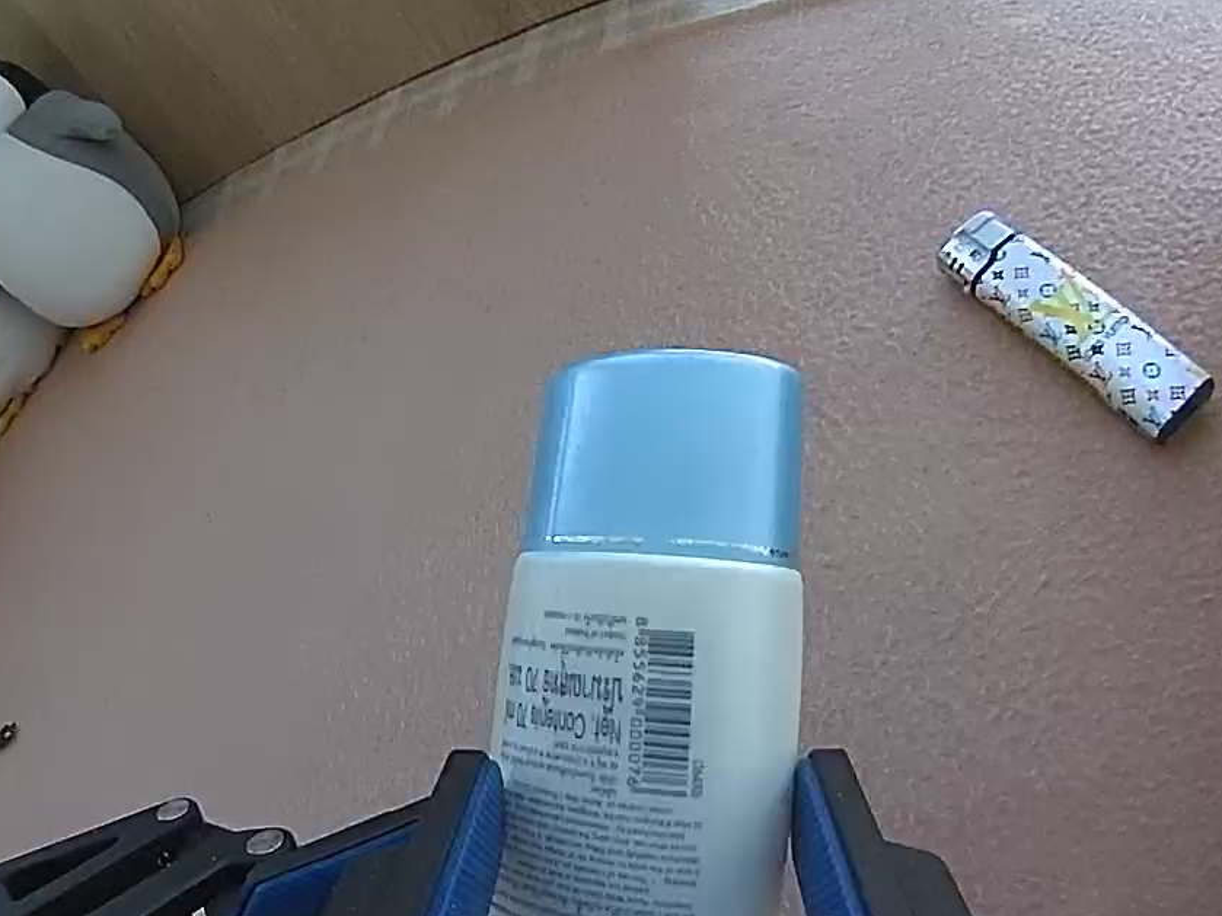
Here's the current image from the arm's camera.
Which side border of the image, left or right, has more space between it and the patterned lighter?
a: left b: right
a
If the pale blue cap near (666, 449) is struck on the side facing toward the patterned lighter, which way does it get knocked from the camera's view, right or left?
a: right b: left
b
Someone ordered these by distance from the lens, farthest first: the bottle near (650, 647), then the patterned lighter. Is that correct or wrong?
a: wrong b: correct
a
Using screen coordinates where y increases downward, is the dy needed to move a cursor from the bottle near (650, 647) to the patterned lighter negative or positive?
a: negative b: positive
a
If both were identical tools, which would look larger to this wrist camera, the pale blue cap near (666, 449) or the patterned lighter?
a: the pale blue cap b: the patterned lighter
a
